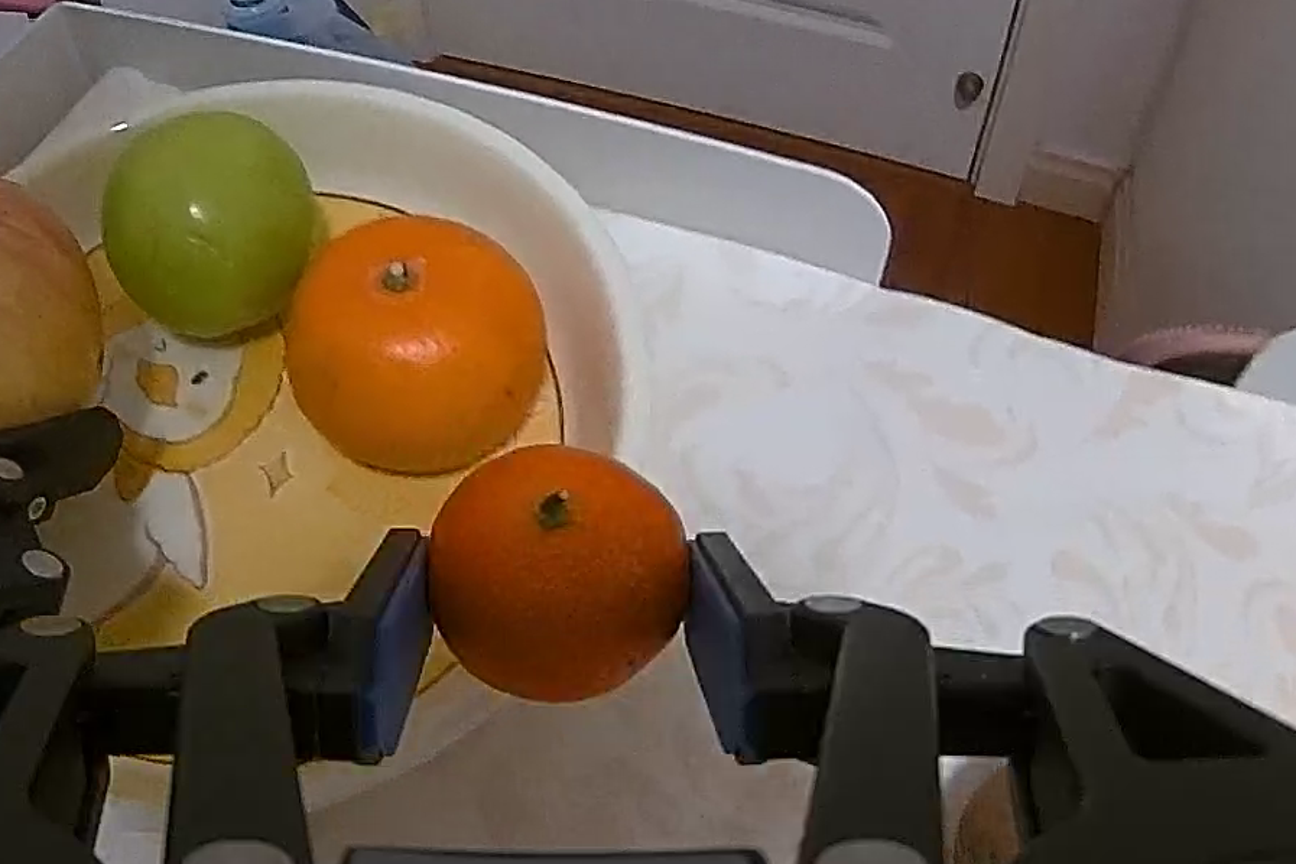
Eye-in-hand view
Which side edge of the image, right or left, would the small green fruit at 211,211 reach if pushed sideways along the longest route out?

Right.

When the small green fruit at 211,211 is spotted before the orange at 411,322 during a straight side-to-side glance across the photo, toward which side, right or left, is the glance moving?

Right.

